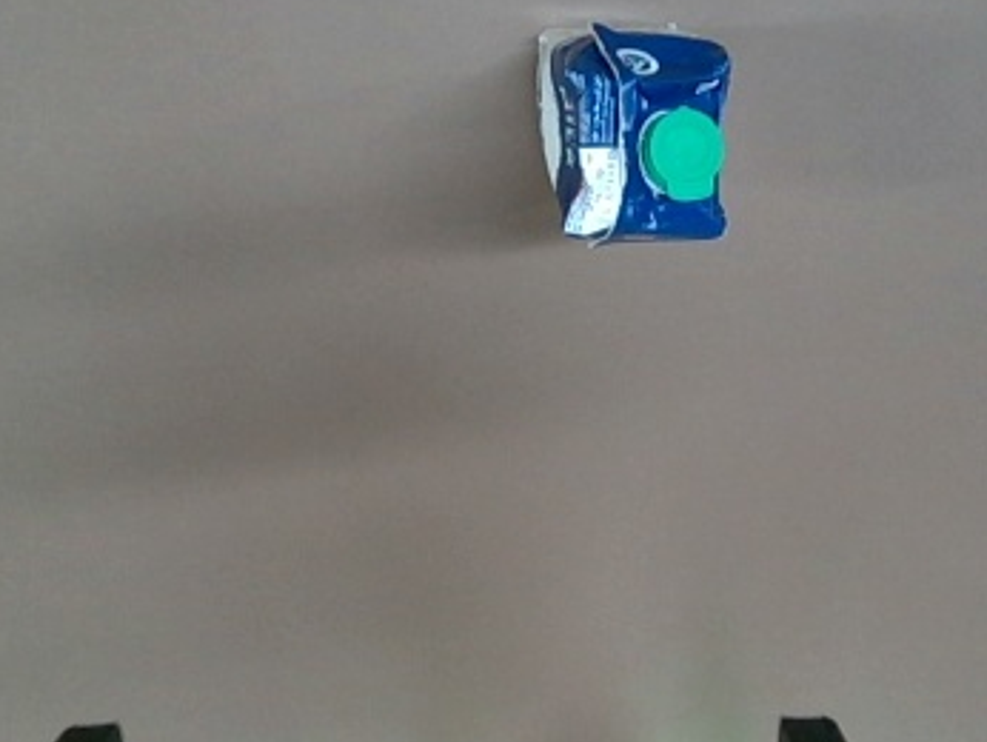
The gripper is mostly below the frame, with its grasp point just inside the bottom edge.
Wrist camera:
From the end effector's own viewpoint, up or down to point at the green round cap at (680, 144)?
Up.
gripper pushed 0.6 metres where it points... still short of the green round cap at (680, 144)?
No.
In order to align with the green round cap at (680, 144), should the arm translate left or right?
Right.
